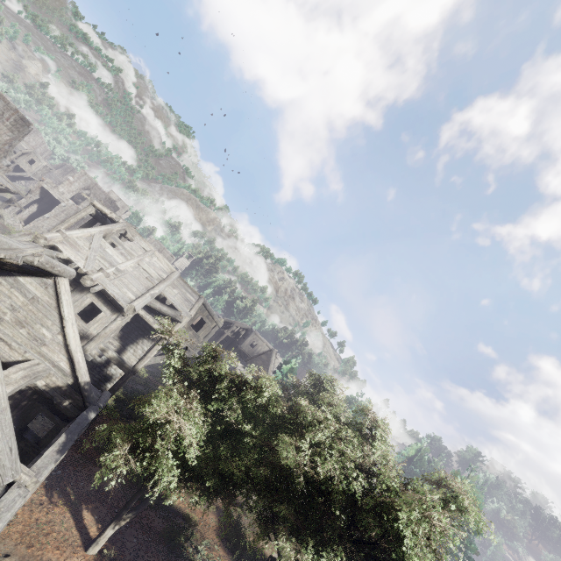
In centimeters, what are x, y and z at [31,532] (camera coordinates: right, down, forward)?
(-767, 775, 862)

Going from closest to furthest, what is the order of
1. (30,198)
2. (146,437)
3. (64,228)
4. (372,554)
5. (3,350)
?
(146,437) < (372,554) < (3,350) < (64,228) < (30,198)

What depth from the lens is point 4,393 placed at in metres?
6.09

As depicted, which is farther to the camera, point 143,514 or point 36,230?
point 36,230

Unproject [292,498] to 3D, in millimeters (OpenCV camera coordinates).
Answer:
(384, 7074, 9109)

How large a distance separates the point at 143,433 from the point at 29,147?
55321 millimetres

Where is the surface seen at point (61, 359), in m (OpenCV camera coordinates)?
(-7.97, 2.89, 10.23)

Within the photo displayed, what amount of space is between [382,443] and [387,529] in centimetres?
289

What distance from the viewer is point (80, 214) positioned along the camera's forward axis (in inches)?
702

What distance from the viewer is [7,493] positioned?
226 inches

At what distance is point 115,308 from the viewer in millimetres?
14070

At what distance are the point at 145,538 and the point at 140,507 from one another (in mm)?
2010

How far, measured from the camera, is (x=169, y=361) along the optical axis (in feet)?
31.1

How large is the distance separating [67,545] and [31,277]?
8.89 meters

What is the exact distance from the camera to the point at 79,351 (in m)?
10.4

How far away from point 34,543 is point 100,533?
1.71 metres

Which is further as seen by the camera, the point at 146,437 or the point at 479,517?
the point at 146,437

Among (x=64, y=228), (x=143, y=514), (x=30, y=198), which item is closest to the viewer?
(x=143, y=514)

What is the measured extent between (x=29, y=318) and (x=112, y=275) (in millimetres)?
4682

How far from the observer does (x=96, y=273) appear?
13.3 m

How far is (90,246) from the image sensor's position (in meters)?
14.3

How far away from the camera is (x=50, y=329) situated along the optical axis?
33.4 feet

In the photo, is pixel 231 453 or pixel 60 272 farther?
pixel 60 272
